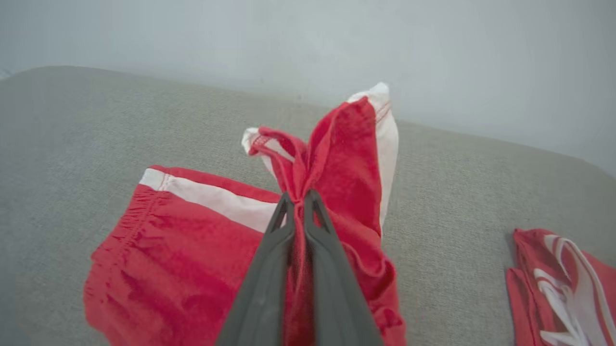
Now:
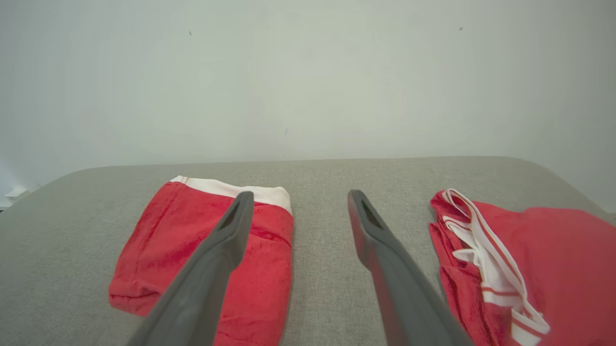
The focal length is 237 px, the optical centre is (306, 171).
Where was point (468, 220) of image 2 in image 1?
[568, 283]
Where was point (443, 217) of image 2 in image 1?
[536, 270]
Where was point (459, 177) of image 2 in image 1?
[542, 189]
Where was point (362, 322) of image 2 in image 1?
out of view
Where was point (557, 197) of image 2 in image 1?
out of view
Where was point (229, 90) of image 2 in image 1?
out of view
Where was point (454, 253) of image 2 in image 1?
[542, 334]
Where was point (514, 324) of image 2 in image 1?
out of view
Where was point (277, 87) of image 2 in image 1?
out of view
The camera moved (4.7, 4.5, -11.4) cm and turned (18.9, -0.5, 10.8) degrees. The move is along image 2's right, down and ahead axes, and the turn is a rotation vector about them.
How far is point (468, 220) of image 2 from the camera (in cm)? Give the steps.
Same point in image 1: (568, 283)
Lens distortion: too large to triangulate
Depth ≈ 25.5 cm
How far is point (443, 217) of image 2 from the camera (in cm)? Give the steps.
Same point in image 1: (536, 270)
Lens distortion: too large to triangulate
Depth ≈ 26.1 cm
